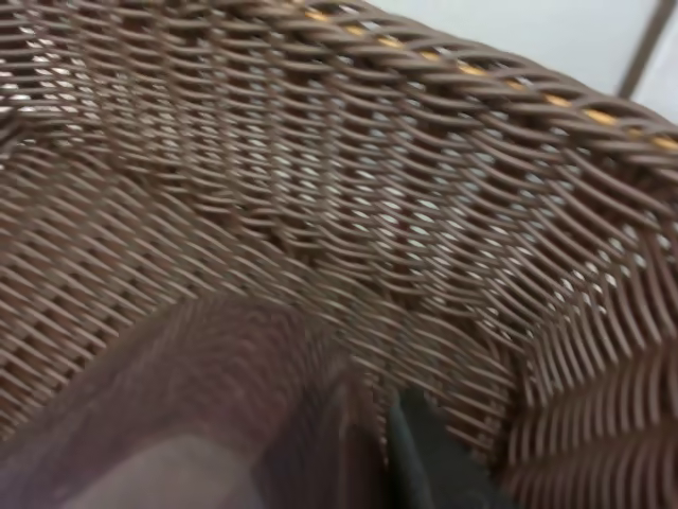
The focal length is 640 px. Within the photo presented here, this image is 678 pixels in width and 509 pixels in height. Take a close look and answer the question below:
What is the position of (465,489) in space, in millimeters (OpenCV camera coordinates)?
(16, 29, 82)

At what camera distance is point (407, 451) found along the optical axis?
0.096 meters

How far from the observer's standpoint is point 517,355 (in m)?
0.240

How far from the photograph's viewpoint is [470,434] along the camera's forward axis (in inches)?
9.05

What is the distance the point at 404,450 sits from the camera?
99mm

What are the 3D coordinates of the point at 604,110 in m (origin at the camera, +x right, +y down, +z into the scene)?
(0.075, -0.042, 0.183)

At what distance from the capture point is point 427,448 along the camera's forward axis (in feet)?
0.303

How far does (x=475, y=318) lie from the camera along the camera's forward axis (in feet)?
0.813

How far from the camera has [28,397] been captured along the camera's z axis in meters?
0.238

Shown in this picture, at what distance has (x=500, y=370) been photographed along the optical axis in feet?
0.784

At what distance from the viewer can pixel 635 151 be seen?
0.178 meters

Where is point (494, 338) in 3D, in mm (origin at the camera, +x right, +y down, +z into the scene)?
(60, 30, 245)
